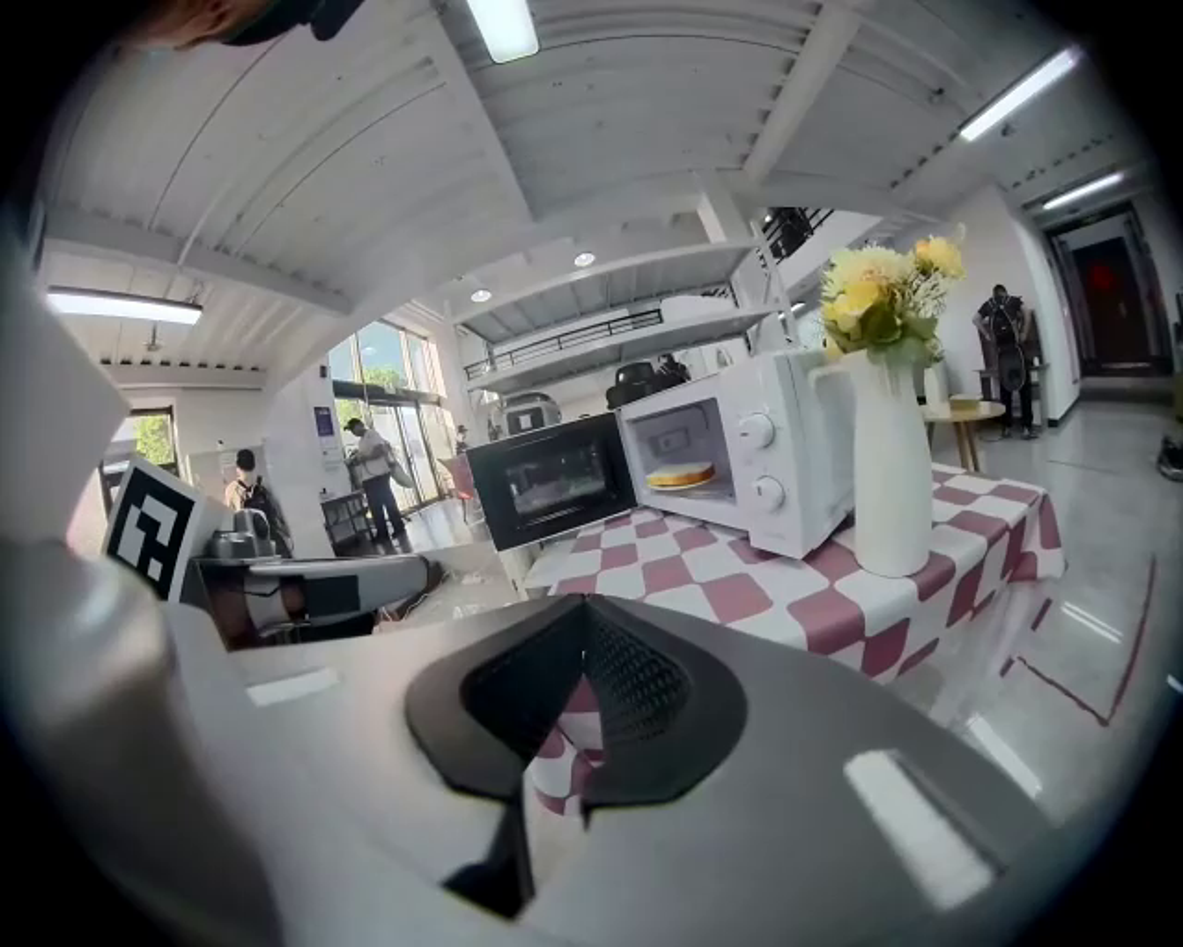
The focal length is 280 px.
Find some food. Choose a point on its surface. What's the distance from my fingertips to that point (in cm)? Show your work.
Where the fingertips would meet: at (571, 594), depth ≈ 10.7 cm
Food: at (681, 474), depth ≈ 54.1 cm
Ahead = object depth - fingertip depth = 54.1 - 10.7 = 43.4 cm
Right of the fingertips ≈ 19.1 cm
Down from the fingertips ≈ -3.1 cm
Total distance = √(ahead² + right² + down²) = √(43.4² + 19.1² + (-3.1)²) = 47.5 cm
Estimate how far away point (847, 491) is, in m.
0.299
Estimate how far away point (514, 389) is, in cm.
186.0
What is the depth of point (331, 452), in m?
3.208
